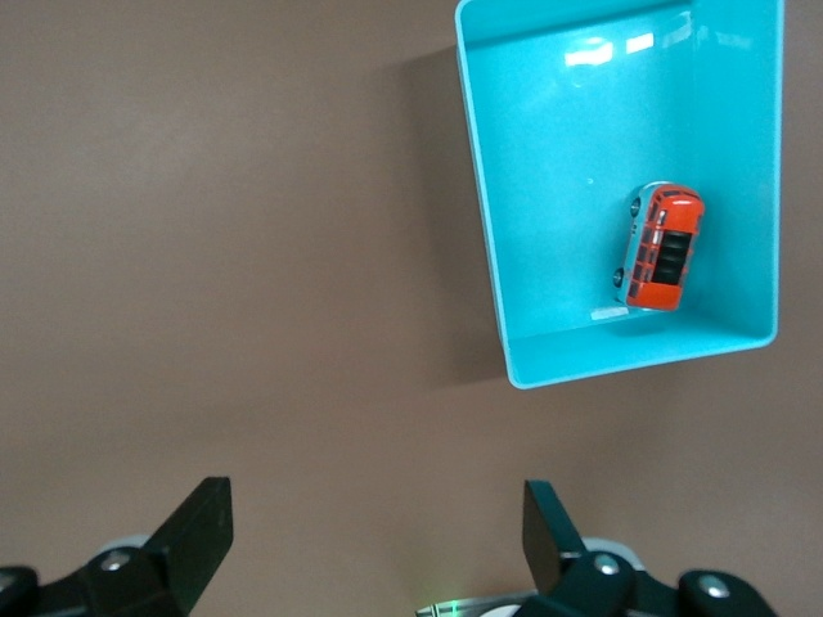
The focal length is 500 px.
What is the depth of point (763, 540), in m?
0.613
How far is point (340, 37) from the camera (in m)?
0.458
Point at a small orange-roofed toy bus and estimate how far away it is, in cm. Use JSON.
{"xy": [666, 211], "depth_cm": 45.4}
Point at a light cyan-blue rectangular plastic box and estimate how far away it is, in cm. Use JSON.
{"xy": [598, 99], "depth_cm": 47.5}
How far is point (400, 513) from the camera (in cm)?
59.7
